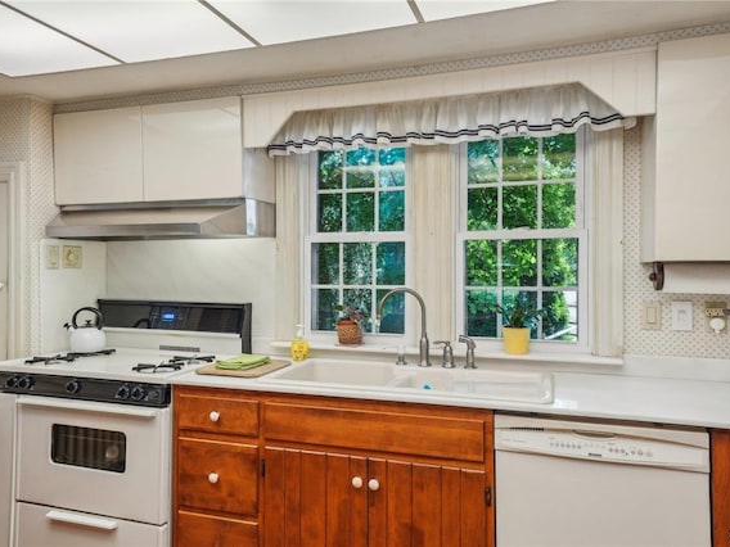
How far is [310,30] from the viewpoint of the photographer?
2.09m

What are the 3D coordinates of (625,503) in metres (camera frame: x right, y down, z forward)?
(0.87, 0.77, 1.75)

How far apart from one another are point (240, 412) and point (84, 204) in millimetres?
1601

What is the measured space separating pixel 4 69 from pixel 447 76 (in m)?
2.09

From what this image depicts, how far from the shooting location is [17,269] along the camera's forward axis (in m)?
2.79

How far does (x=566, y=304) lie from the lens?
8.24 feet

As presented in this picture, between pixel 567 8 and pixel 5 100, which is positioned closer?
pixel 567 8

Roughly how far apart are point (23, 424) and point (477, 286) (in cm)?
227

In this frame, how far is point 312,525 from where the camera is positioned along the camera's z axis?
6.82 ft

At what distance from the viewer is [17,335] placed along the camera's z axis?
2781 mm

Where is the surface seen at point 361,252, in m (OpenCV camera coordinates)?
(-0.02, -0.11, 2.84)

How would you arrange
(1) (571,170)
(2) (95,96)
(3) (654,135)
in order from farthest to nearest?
(2) (95,96), (1) (571,170), (3) (654,135)

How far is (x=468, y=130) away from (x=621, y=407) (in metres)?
1.38

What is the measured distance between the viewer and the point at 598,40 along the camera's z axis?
7.25 ft

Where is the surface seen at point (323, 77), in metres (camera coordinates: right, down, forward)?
(-0.21, -0.98, 2.63)

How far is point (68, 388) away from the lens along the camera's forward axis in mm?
2391

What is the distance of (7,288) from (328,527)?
2.13 meters

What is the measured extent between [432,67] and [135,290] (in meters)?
2.10

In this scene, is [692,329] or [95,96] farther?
[95,96]

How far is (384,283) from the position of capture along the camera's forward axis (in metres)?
2.79

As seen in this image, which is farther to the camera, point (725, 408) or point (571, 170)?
point (571, 170)

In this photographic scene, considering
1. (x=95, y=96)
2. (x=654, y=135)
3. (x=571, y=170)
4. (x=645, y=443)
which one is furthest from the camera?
(x=95, y=96)

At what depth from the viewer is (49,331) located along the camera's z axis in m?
2.89
